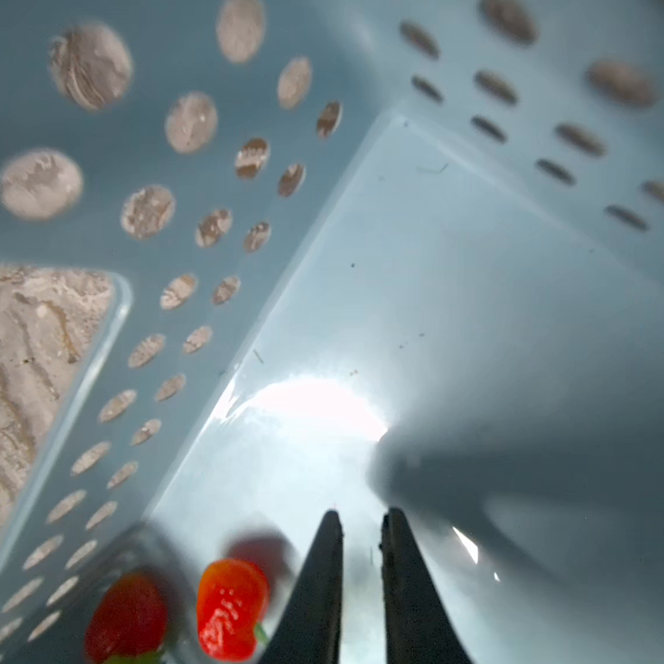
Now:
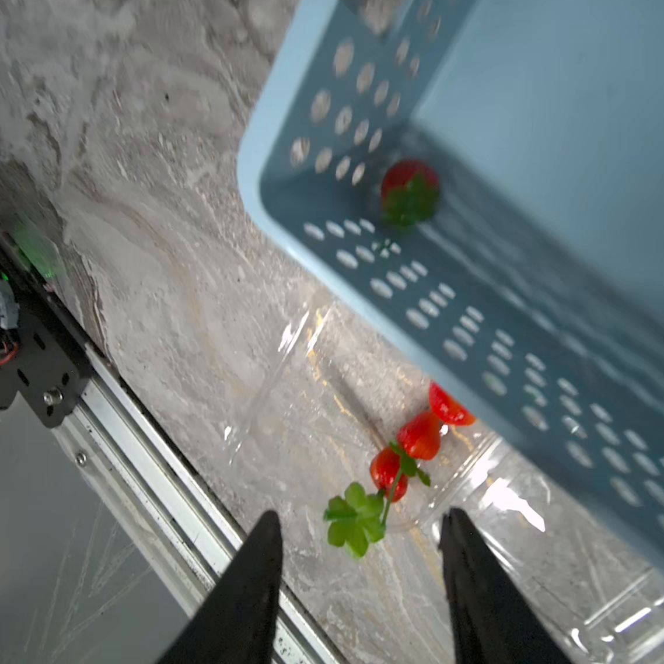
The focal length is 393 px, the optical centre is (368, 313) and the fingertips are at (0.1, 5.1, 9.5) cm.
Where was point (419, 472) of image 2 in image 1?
out of view
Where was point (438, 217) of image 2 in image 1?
[178, 647]
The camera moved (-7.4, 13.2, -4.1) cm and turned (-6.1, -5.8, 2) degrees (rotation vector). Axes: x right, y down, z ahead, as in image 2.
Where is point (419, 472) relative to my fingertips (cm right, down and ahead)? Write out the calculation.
In image 1: out of view, so can't triangulate
Depth by eye ~ 19.9 cm
Right of the camera ~ 2.6 cm
Down from the camera ~ 7.5 cm
From the fingertips = (right, down, depth) - fingertips = (2.6, 7.5, 19.9) - (0.1, 5.1, 9.5) = (2.5, 2.4, 10.4) cm
If I closed now, would that point be between the fingertips? no
